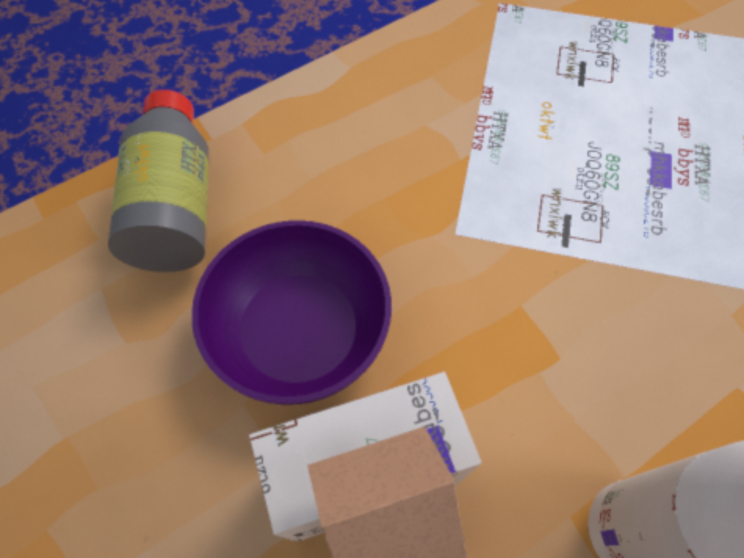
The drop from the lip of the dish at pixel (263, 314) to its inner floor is 29 mm.
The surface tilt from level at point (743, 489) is 69°.
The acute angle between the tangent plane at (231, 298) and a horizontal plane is 51°.
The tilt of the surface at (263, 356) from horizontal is 0°.
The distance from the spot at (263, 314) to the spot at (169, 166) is 96 mm.
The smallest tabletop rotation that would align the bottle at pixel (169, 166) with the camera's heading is 6°.
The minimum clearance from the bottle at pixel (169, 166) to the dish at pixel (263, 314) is 14 mm.
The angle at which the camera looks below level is 63°.
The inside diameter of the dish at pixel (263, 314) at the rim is 98 mm.
